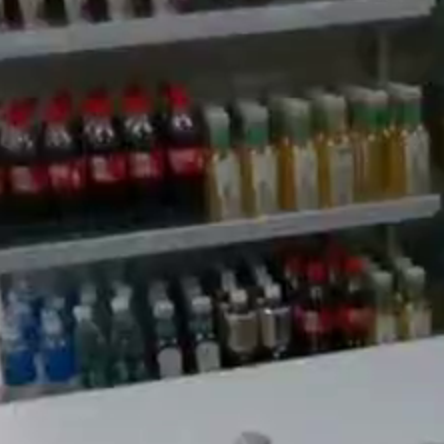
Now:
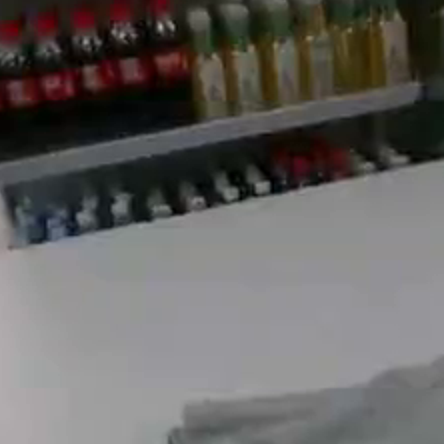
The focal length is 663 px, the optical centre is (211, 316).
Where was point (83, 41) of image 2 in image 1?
[95, 130]
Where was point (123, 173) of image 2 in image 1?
[125, 264]
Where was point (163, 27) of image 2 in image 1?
[179, 122]
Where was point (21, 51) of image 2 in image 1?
[29, 136]
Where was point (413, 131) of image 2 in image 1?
[426, 236]
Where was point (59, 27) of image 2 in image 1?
[71, 114]
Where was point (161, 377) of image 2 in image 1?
out of view
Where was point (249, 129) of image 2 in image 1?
[262, 231]
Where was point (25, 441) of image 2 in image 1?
out of view
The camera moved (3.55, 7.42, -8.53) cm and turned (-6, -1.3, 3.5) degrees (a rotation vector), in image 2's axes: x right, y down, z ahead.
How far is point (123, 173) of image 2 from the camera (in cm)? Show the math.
Same point in image 1: (125, 264)
Lens distortion: small
Without the rotation = (125, 264) rotated by (6, 1.3, -3.5) degrees = (134, 199)
Disparity in y = 199 - 173 = 26 px
Pixels from centre = 199 - 316 = -117 px
Depth = (focal length · move down - pixels from centre · move ahead) / disparity = (663 · 7.42 - (-117) · (-8.53)) / 26 = (4919.46 - 998.01) / 26 = 3921.45 / 26 = 150.8 cm
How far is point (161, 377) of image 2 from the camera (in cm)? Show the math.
Same point in image 1: out of view, so can't triangulate
Estimated depth ≈ 32.7 cm
